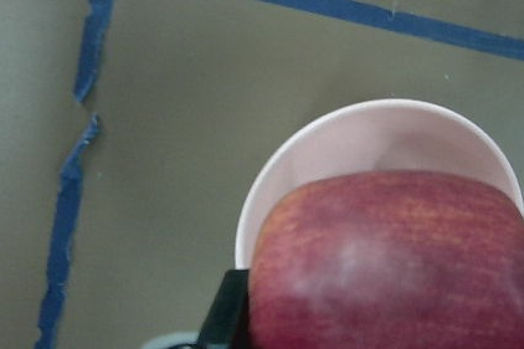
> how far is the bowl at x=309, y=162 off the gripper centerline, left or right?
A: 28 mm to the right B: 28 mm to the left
B: 28 mm to the left
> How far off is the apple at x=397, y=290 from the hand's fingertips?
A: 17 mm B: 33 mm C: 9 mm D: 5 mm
B: 33 mm
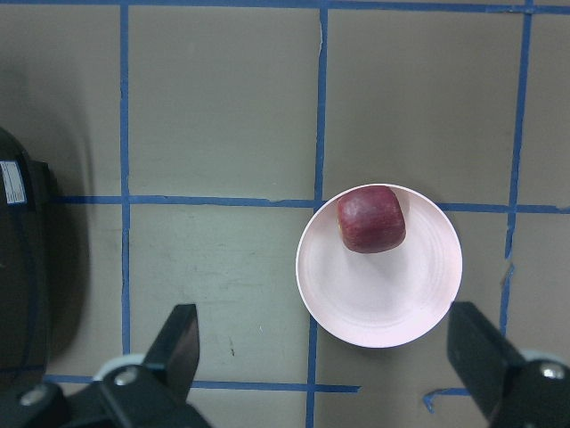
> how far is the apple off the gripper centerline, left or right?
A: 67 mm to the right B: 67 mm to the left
A: 67 mm to the right
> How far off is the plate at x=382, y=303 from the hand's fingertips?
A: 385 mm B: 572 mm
A: 385 mm
